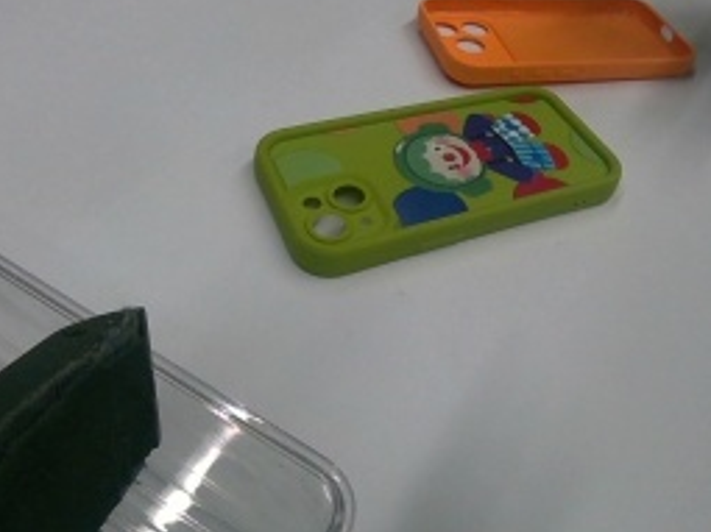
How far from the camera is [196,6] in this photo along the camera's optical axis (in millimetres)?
351

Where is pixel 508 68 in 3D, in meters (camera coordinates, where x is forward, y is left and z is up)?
(0.312, -0.080, 0.102)

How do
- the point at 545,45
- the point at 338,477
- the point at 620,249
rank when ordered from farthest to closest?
the point at 545,45 → the point at 620,249 → the point at 338,477

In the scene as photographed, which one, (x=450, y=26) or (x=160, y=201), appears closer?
(x=160, y=201)

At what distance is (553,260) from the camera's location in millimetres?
240

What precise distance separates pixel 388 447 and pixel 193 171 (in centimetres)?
14.6

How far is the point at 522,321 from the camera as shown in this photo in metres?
0.219

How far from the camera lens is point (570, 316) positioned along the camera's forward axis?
222 mm

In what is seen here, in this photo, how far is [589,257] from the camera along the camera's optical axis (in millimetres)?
242

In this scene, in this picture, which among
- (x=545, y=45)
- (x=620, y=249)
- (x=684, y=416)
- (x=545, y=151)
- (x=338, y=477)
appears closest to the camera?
(x=338, y=477)

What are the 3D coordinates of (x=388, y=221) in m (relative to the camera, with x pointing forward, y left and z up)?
(0.233, -0.013, 0.017)

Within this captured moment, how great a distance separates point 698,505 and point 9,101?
1.050 ft

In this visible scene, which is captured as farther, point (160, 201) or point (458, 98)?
point (458, 98)

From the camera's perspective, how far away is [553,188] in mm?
253

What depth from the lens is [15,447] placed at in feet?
0.194

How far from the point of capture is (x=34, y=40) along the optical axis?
31.9cm

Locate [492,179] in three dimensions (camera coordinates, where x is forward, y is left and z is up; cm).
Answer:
(25.3, -5.8, 3.6)

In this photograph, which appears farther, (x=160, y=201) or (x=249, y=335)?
(x=160, y=201)

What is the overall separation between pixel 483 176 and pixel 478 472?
12.5 cm

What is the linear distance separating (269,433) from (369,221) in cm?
8.8

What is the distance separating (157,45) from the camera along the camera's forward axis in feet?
1.056

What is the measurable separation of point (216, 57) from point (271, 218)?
121 millimetres

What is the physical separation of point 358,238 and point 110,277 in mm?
90
